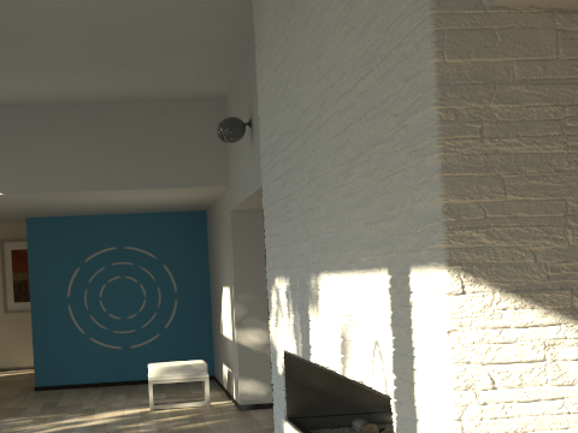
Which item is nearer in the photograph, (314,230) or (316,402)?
(314,230)

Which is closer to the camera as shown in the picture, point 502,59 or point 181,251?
point 502,59

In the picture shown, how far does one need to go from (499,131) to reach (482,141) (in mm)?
51

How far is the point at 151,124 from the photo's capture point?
10.4 metres

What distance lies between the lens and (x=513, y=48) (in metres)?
2.81

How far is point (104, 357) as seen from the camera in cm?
1354

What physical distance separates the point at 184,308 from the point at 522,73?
36.7 feet

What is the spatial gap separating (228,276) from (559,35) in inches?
329

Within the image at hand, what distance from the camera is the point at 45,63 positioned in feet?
27.7

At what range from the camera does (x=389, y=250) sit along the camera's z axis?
3.31 meters

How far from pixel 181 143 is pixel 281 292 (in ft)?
15.9

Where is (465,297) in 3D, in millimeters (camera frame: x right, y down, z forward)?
(456, 211, 2756)

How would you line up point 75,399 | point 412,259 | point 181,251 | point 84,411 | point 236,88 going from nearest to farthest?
point 412,259 < point 236,88 < point 84,411 < point 75,399 < point 181,251

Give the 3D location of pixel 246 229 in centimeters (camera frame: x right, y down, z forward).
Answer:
(-42, 13, 1044)

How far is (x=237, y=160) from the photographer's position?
31.1 feet

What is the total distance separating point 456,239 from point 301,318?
2475 mm

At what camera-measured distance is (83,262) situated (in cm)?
1358

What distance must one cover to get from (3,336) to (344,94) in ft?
46.6

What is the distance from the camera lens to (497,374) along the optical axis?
275 centimetres

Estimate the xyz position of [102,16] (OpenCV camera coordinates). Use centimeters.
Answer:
(-122, -131, 710)

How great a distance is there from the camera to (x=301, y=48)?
4.81m

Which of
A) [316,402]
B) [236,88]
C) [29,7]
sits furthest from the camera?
[236,88]

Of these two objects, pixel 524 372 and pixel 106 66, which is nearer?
pixel 524 372
